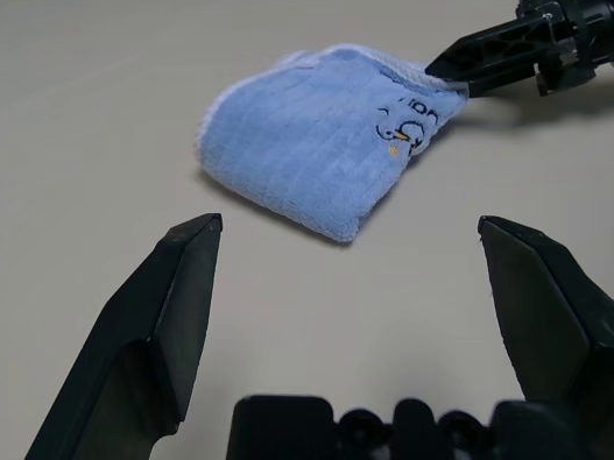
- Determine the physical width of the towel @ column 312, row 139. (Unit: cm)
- Approx. 11.6 cm.
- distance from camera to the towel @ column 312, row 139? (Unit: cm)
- Approx. 26.6 cm.
